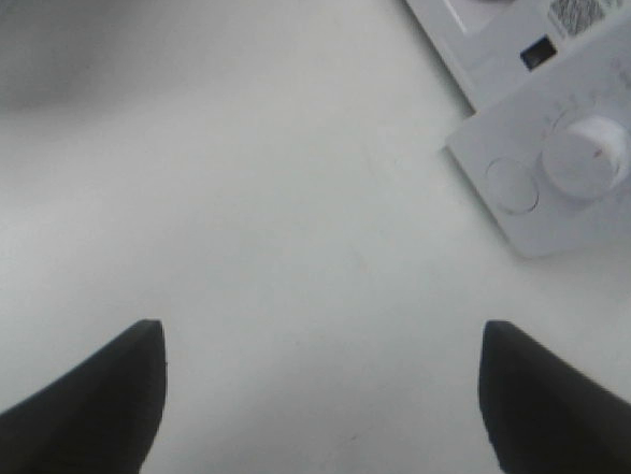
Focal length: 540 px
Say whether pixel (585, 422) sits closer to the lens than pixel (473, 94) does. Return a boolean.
true

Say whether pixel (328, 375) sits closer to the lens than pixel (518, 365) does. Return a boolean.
false

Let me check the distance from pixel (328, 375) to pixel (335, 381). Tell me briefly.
5 millimetres or so.

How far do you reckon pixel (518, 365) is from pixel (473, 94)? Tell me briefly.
Looks like 232 millimetres.

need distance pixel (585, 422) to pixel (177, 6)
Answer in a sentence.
It comes to 319 millimetres.

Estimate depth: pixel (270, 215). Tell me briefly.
313 millimetres, roughly.

